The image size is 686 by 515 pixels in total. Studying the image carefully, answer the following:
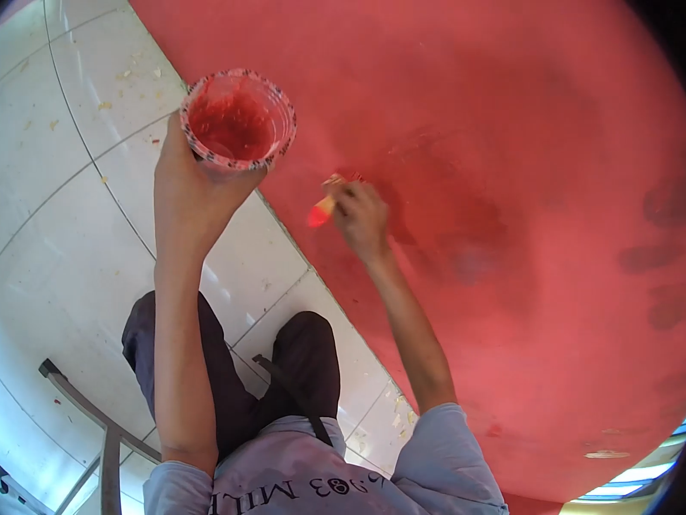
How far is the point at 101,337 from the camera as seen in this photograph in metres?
0.377

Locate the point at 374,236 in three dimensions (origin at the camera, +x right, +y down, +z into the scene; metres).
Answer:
(0.046, -0.031, 0.385)

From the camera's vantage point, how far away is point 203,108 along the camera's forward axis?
177mm

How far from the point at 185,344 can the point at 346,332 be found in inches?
27.08

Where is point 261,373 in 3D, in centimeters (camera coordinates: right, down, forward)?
(-21.7, 31.6, 64.6)

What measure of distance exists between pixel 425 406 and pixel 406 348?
0.096 m

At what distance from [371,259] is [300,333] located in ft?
0.987

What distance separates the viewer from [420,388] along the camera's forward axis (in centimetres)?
35.0

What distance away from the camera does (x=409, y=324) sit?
1.189 ft

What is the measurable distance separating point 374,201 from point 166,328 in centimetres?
30.7

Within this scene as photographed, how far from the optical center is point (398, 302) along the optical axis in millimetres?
377

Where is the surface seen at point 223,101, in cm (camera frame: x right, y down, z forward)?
(-10.4, -14.3, 19.1)

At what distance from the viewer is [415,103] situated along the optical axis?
31.0 centimetres

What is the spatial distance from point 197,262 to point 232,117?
14.6cm

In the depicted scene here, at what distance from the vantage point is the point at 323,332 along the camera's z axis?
65.4cm

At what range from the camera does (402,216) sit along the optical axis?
469 millimetres

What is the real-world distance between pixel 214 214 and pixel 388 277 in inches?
10.63

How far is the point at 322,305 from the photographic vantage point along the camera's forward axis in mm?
784
